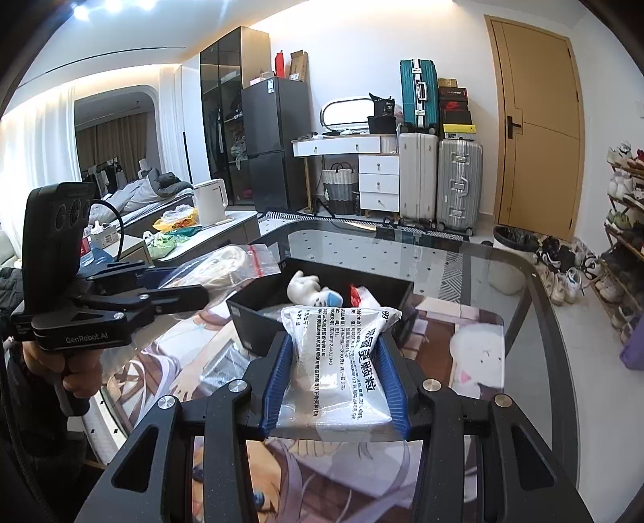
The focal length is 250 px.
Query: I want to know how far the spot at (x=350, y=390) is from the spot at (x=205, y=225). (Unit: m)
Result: 1.256m
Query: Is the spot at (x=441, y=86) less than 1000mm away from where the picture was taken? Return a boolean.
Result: False
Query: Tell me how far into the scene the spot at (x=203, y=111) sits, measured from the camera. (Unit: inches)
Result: 88.8in
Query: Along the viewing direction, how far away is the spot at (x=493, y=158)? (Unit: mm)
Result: 1686mm
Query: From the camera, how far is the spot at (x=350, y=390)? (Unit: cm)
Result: 9.7cm
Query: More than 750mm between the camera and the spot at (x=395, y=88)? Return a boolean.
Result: True
